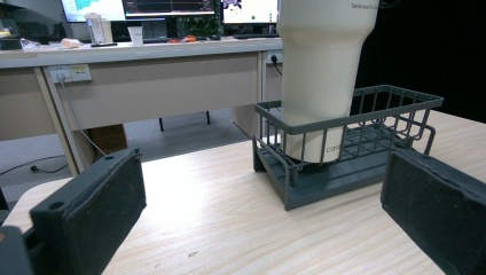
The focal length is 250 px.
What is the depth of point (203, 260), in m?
0.227
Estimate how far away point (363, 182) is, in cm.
31.8
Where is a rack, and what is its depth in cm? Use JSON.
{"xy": [300, 183], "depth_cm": 30.2}
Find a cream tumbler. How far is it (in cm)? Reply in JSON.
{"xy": [324, 26], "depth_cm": 21.9}
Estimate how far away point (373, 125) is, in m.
0.396
